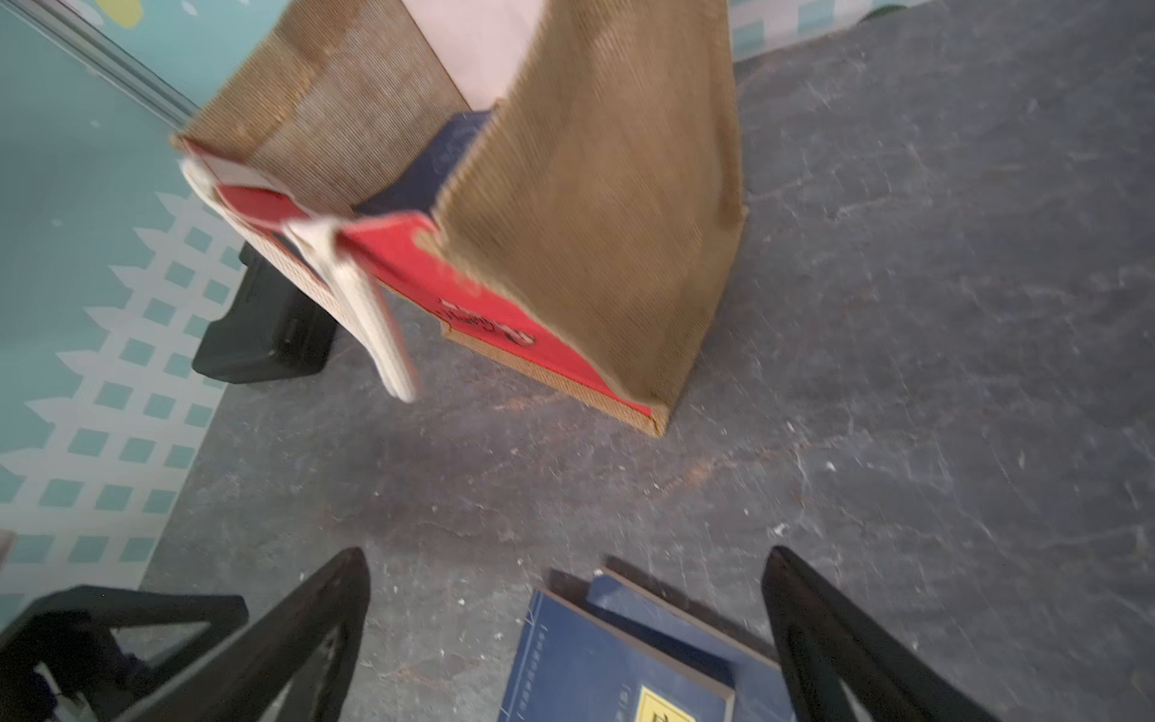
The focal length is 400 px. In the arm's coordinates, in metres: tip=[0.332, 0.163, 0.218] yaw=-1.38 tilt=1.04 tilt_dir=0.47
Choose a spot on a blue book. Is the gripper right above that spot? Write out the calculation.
Blue book: pixel (587, 675)
Where the gripper would land: (706, 588)
Error right in the image ≈ -0.071 m
Error up in the image ≈ -0.042 m
Image right, in the arm's axes = (cos(yaw), sin(yaw)) = (cos(-1.38), sin(-1.38)) = (0.190, -0.982)
Image up, in the arm's axes = (-sin(yaw), cos(yaw)) = (0.982, 0.190)
Move = error right · image right + error up · image up = -0.071 · (0.190, -0.982) + (-0.042) · (0.982, 0.190) = (-0.055, 0.062) m
Goal = tip + move = (0.332, 0.163) + (-0.055, 0.062) = (0.277, 0.225) m
Length of the move = √((-0.055)² + 0.062²) = 0.083 m
Lined up (within 0.02 m)? 0.083 ≥ 0.02, so no
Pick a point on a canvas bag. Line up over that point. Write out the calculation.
Canvas bag: pixel (575, 244)
Where the gripper would land: (706, 588)
Error right in the image ≈ -0.003 m
Error up in the image ≈ 0.107 m
Image right, in the arm's axes = (cos(yaw), sin(yaw)) = (cos(-1.38), sin(-1.38)) = (0.190, -0.982)
Image up, in the arm's axes = (-sin(yaw), cos(yaw)) = (0.982, 0.190)
Move = error right · image right + error up · image up = -0.003 · (0.190, -0.982) + 0.107 · (0.982, 0.190) = (0.105, 0.023) m
Goal = tip + move = (0.332, 0.163) + (0.105, 0.023) = (0.437, 0.186) m
Length of the move = √(0.105² + 0.023²) = 0.107 m
Lined up before moving (within 0.02 m)? 0.107 ≥ 0.02, so no
